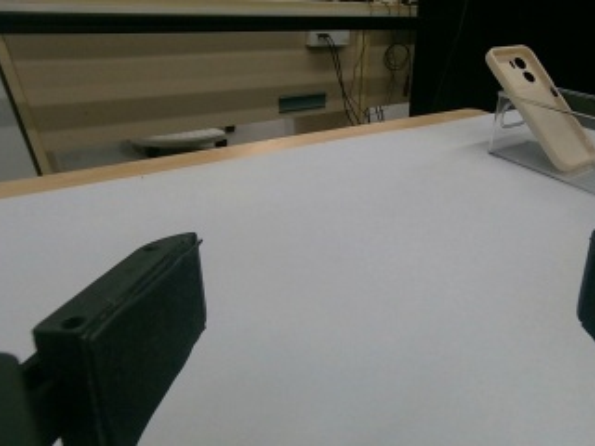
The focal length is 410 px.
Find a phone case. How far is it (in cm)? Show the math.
Pixel: (515, 67)
Opposite edges: (502, 46), (581, 166)
Apparent span = √((581 - 502)² + (166 - 46)²) = 144 px
True span ≈ 17.4 cm
Distance = focal length · true span / apparent span = 410 · 17.4 / 144 = 49.5 cm
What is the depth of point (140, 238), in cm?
29.7
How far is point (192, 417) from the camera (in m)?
0.18
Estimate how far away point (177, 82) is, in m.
1.33
